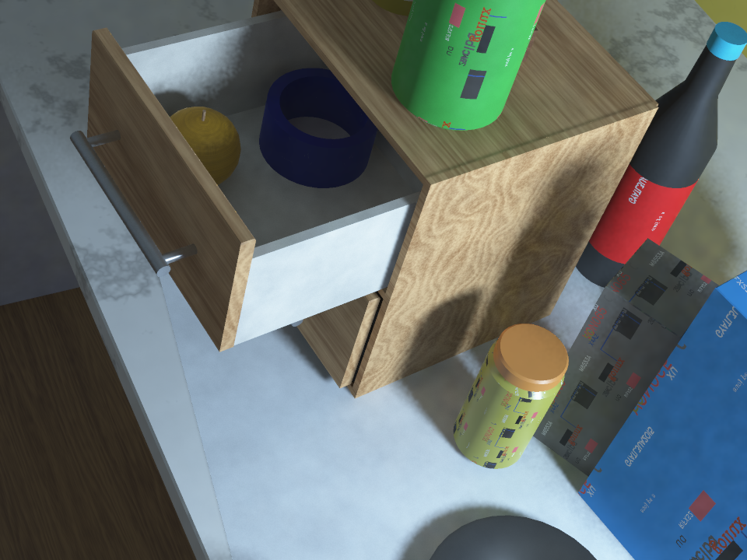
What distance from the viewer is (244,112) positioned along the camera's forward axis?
3.558 ft

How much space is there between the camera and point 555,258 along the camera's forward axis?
1110 mm

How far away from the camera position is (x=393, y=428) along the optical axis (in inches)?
42.59

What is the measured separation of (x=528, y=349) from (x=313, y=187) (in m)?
0.227

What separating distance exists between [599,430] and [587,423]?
0.040ft

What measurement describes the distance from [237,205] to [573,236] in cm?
30.2

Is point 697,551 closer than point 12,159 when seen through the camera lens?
Yes

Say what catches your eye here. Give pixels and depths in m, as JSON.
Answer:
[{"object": "jar", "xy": [510, 395], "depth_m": 0.990}, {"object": "bottle", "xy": [664, 161], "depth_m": 1.110}]

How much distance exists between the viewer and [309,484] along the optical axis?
1029 mm

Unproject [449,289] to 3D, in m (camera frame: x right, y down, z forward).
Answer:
(0.063, 0.008, 1.034)

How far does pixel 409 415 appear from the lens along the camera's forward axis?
3.591 feet

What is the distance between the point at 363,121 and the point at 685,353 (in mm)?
341

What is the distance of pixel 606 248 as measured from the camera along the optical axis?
1208 mm

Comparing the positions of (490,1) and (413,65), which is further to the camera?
(413,65)

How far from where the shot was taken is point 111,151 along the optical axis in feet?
3.199

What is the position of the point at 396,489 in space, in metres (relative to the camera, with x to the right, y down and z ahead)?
(0.019, 0.177, 1.044)

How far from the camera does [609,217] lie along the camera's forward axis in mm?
1186

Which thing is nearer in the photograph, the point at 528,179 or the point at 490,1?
the point at 490,1
